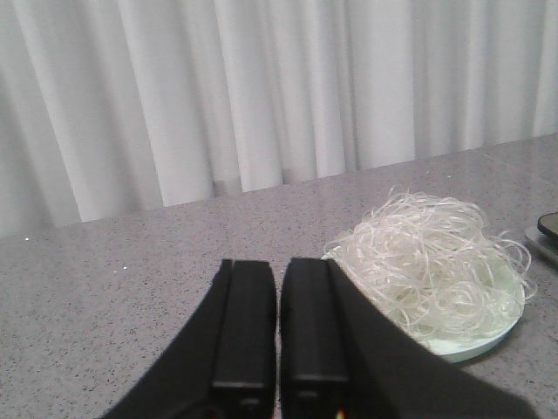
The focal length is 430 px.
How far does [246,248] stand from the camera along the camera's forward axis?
1.743 feet

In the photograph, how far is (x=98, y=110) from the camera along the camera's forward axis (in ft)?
2.156

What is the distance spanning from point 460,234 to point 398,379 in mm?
335

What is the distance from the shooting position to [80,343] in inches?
15.98

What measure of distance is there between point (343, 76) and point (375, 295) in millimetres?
463

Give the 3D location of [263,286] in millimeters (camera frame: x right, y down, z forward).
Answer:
(-4, 23, 101)

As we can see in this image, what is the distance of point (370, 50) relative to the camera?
0.684m

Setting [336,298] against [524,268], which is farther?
[524,268]

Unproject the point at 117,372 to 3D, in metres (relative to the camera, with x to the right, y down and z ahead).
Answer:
(-0.137, 0.153, 0.363)

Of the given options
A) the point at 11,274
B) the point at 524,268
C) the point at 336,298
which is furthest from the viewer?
the point at 11,274

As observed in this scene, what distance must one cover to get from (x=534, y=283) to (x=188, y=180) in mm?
497

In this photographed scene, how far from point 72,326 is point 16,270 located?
192mm

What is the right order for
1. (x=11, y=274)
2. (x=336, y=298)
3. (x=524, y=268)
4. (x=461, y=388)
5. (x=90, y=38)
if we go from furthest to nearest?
(x=90, y=38) → (x=11, y=274) → (x=524, y=268) → (x=336, y=298) → (x=461, y=388)

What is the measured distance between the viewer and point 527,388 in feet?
0.960

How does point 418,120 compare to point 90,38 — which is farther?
point 418,120

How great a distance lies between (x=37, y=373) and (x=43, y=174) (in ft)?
1.354

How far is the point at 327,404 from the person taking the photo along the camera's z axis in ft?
0.251

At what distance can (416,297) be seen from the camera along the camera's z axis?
0.332m

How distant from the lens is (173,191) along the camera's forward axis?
69.4cm

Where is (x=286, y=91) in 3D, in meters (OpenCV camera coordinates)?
(0.011, -0.162, 0.702)

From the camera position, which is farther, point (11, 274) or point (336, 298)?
point (11, 274)

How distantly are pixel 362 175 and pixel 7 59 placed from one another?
0.561 m

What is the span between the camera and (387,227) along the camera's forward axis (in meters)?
0.367
